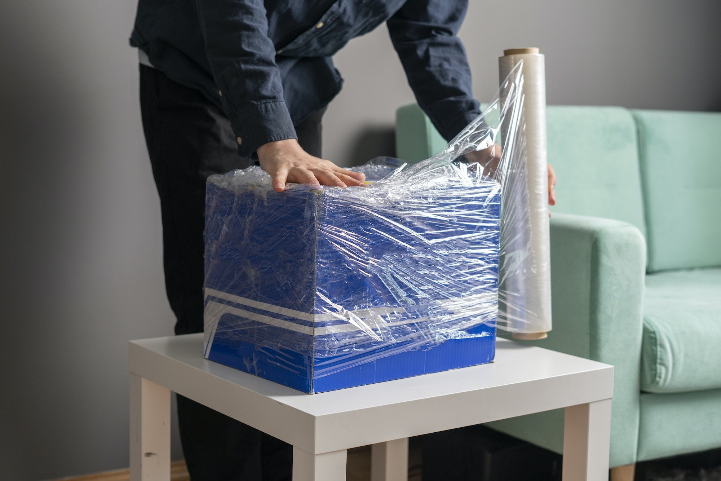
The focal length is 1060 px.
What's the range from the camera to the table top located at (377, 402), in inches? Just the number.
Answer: 59.9
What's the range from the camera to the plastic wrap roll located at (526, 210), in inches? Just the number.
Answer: 71.9
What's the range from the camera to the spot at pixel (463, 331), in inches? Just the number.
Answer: 66.7
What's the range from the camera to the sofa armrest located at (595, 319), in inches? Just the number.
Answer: 87.3
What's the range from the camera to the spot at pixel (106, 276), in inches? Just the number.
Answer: 102.0
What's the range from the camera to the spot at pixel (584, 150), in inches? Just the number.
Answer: 122.2
